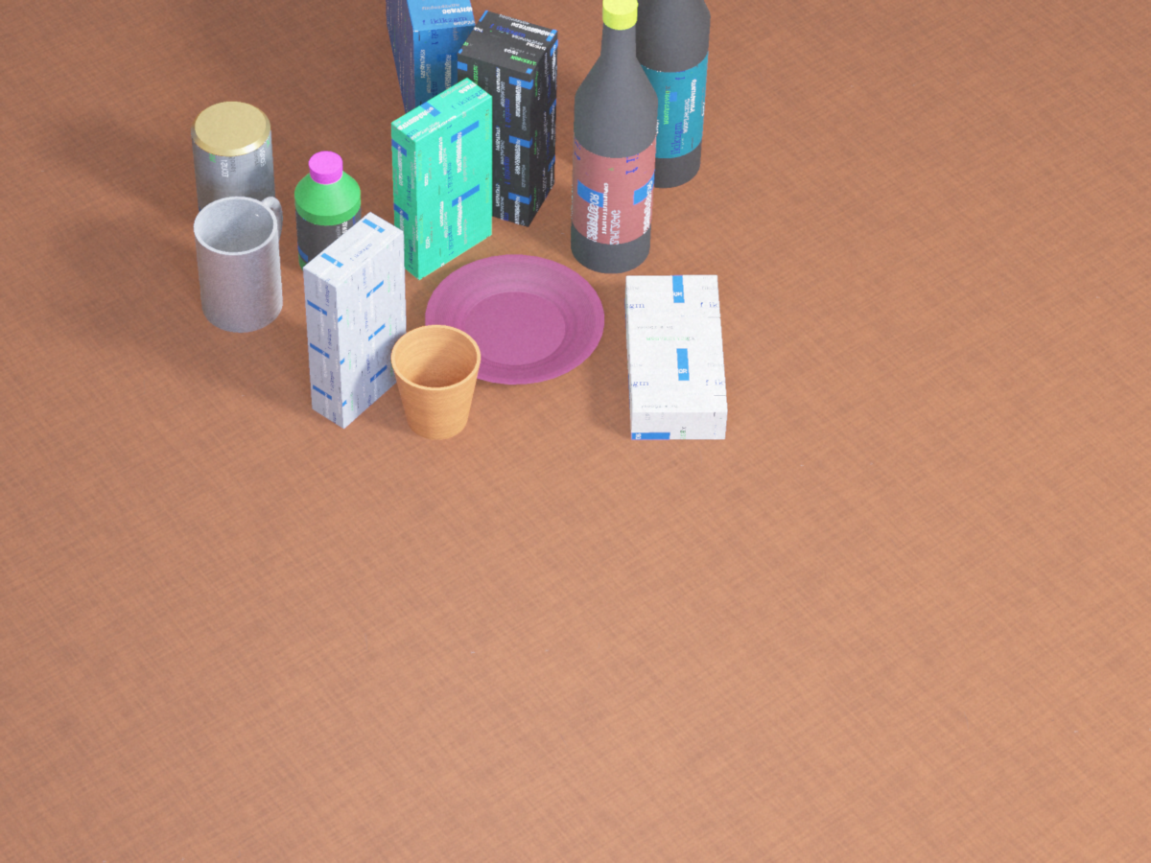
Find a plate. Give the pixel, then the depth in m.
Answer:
(521,316), 2.883 m

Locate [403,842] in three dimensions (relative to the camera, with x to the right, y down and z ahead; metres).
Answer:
(-0.139, 0.331, 2.498)

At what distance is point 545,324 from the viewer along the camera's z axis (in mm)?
2877

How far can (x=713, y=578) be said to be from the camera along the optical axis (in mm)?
2686

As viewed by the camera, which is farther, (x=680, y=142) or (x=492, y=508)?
(x=680, y=142)

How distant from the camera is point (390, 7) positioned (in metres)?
3.087

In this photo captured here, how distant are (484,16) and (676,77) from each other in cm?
18.8

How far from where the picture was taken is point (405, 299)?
2900 mm

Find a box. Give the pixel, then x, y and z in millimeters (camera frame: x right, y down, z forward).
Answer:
(355,318), at (-192, -98, 2708)

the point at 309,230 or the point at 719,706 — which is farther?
the point at 309,230

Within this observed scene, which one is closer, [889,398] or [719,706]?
[719,706]

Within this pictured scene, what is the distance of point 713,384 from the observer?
9.138 ft

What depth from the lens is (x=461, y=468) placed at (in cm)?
276.3

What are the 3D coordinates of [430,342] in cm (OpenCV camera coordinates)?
(-13.0, -8.0, 277.8)

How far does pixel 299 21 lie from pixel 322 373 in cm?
54.7

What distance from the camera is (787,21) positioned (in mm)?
3173

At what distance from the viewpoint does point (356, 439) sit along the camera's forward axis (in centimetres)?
278.3

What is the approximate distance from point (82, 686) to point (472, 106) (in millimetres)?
639

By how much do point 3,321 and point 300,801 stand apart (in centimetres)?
61.4
